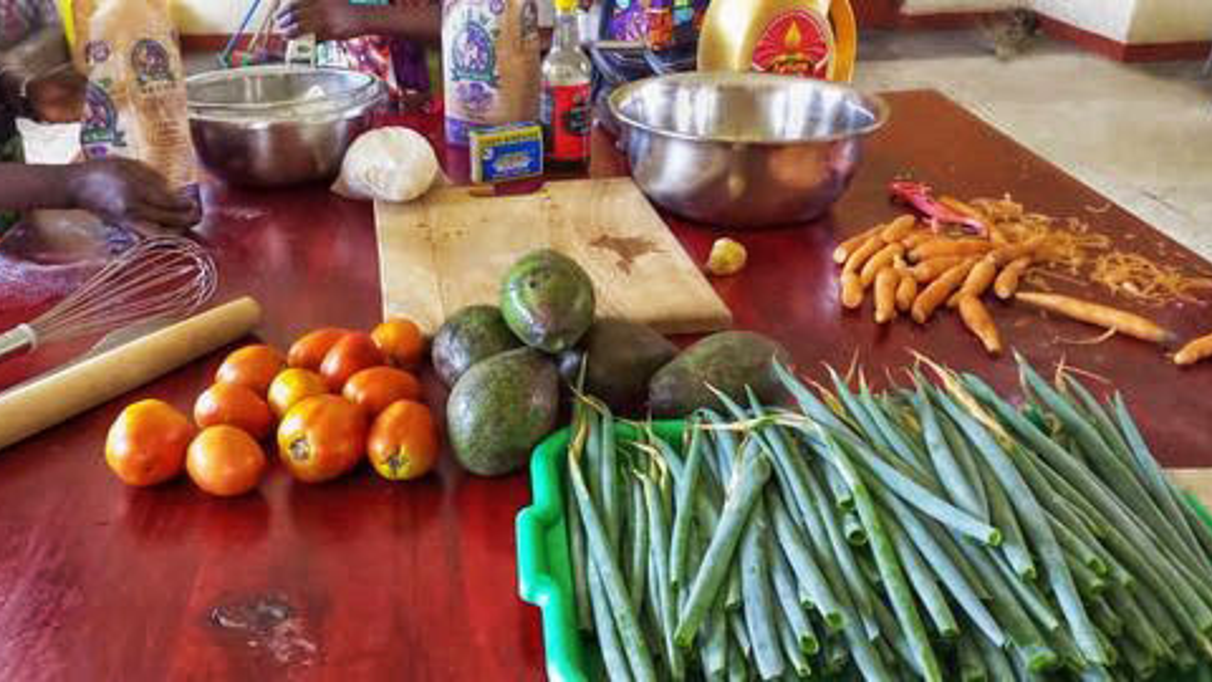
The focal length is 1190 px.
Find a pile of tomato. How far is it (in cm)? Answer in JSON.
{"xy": [291, 412], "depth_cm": 90.7}
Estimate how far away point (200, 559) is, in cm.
84.5
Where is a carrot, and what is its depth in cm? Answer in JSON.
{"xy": [1097, 314], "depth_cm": 108.9}
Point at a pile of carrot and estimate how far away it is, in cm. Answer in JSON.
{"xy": [932, 274], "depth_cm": 116.4}
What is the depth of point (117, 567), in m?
0.84
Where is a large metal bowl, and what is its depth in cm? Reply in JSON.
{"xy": [743, 145], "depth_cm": 122.1}
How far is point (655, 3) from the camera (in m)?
1.65
